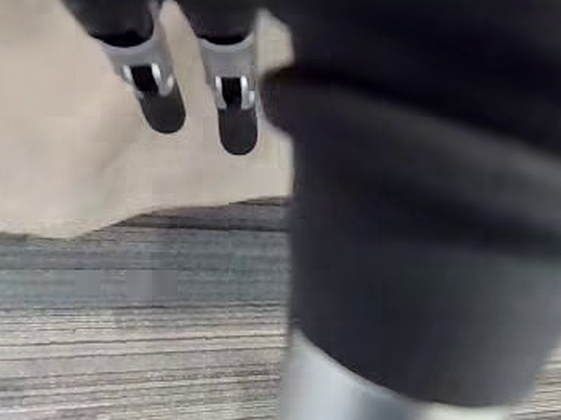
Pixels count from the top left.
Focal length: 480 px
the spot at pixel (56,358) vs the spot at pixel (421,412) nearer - The spot at pixel (421,412).
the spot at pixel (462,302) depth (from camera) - 7 cm.
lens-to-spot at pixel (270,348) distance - 61 cm.
